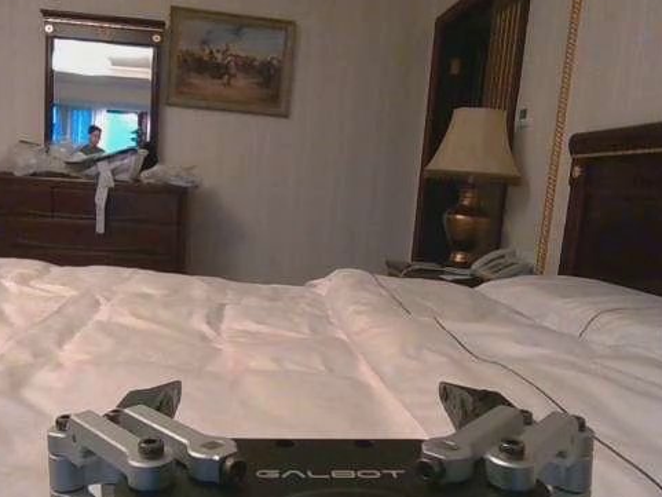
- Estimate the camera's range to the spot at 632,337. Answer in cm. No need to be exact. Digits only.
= 129
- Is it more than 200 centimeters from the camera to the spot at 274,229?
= Yes
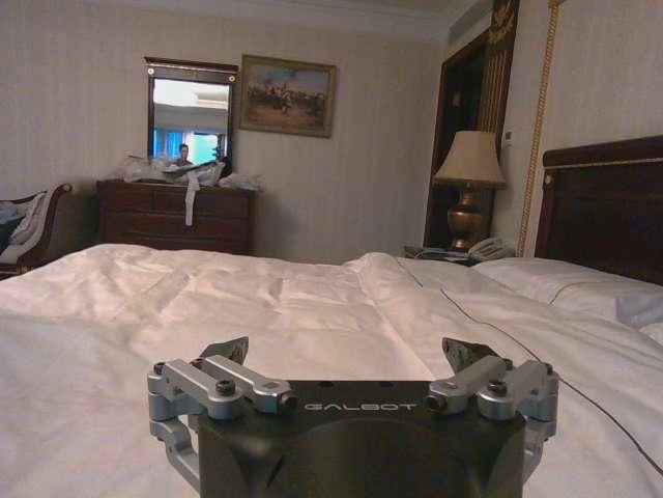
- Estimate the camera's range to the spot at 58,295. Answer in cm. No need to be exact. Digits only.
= 101
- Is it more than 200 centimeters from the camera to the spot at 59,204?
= Yes
